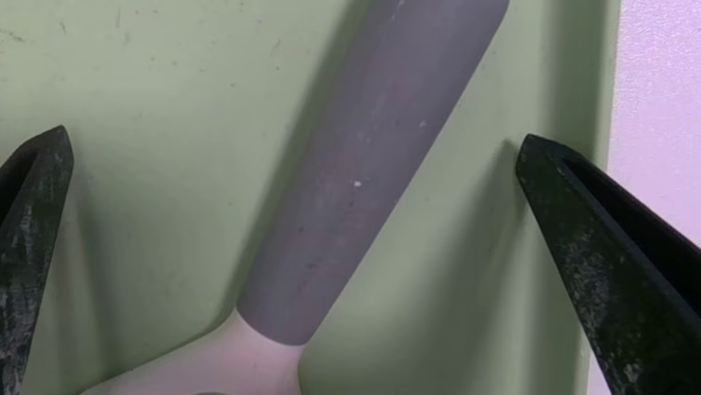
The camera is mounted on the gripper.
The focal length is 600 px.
Seen from the camera, the white Y-peeler seen at column 373, row 143 lies at a depth of 11.2 cm.
From the look of it, the surface at column 397, row 169 is 11.6 cm from the camera.
Straight-line distance, the surface at column 48, row 348 to the white Y-peeler seen at column 373, row 143: 8.9 cm.
The direct distance between the surface at column 301, row 112 and the surface at column 397, row 169 works out to 2.6 cm.
In the real scene, the surface at column 116, row 19 and the surface at column 586, row 278 are separated by 9.9 cm, point to point.
Measured from the camera, the surface at column 418, row 6 is 10.7 cm away.
From the viewpoint of this photo, the surface at column 586, row 278 is 10.5 cm away.
Measured from the camera, the closer of the surface at column 688, row 151 and the surface at column 116, row 19 is the surface at column 116, row 19.
